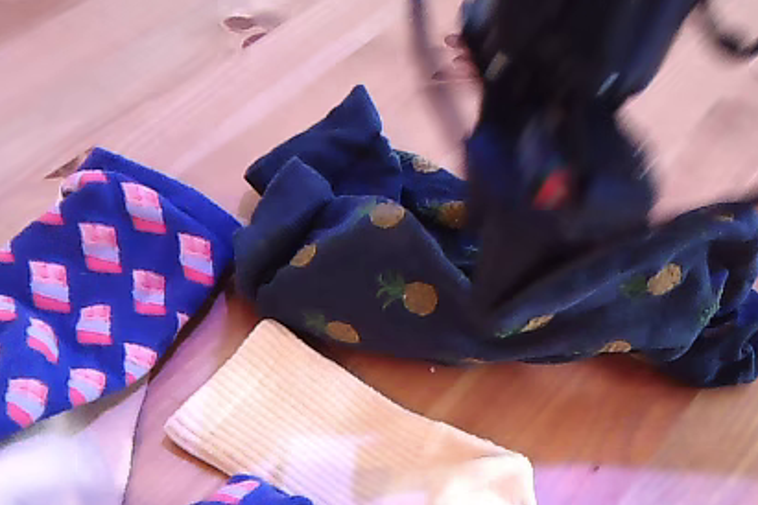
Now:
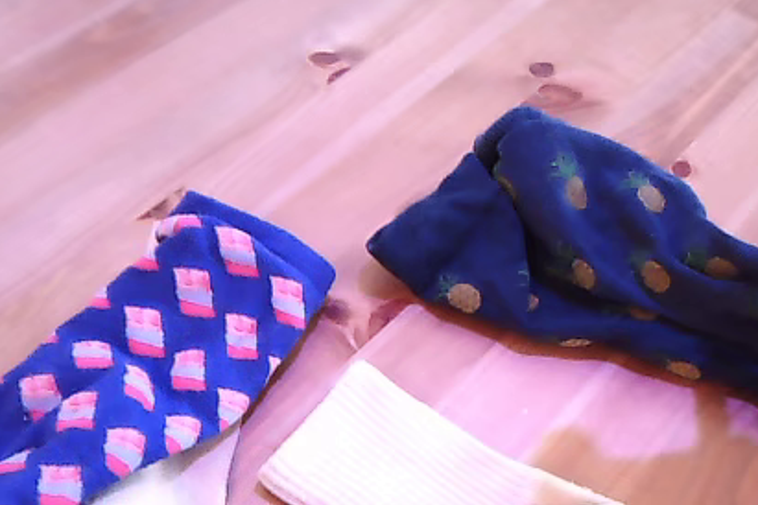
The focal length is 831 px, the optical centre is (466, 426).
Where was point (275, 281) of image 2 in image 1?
[183, 238]
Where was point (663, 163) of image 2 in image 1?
hidden
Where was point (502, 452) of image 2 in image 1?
[409, 407]
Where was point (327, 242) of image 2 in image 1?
[236, 203]
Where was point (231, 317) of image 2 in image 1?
[138, 274]
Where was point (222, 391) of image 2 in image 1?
[128, 346]
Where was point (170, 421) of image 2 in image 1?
[74, 373]
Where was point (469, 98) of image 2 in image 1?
[384, 67]
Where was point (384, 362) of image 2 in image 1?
[291, 321]
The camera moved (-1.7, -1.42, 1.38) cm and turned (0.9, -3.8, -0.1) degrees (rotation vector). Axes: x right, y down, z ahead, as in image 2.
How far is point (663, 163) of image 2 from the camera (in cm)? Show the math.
Same point in image 1: hidden, so can't triangulate
Estimated depth ≈ 46.7 cm
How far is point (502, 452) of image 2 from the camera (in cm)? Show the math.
Same point in image 1: (409, 407)
Lens distortion: small
Without the rotation = (409, 407) rotated by (-0.9, 3.8, 0.1) degrees = (464, 420)
Parallax in x = 464 - 502 = -38 px
Pixels from centre = 464 - 466 = -2 px
Depth = (focal length · move right - pixels from centre · move ahead) / parallax = (831 · (-1.7) - (-2) · 1.38) / (-38) = (-1412.7 - (-2.76)) / (-38) = -1409.94 / (-38) = 37.1 cm
